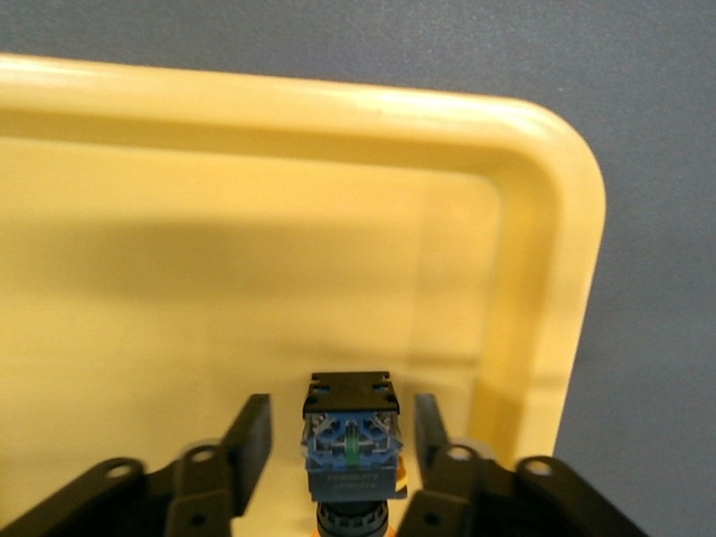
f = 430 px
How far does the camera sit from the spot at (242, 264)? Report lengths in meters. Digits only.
0.162

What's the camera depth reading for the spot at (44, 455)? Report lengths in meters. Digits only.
0.179

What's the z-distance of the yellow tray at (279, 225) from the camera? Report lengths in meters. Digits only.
0.159

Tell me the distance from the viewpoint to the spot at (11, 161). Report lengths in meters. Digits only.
0.149

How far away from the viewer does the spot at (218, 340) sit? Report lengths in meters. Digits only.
0.169

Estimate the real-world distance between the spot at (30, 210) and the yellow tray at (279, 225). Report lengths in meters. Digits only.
0.089

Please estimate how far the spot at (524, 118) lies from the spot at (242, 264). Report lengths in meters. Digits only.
0.109

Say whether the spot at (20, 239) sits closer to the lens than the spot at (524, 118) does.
nope

